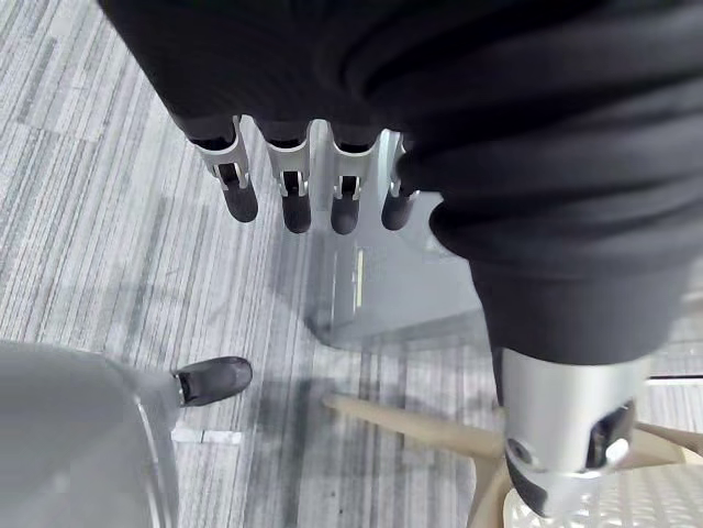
farther from lens, pixel (567, 376) or the chair leg seen at (417, 425) ... the chair leg seen at (417, 425)
farther from lens, pixel (41, 253) or pixel (191, 51) ... pixel (41, 253)
farther from lens, pixel (392, 396) or pixel (442, 213) ... pixel (392, 396)
farther from lens, pixel (209, 466) or pixel (495, 513) ... pixel (209, 466)
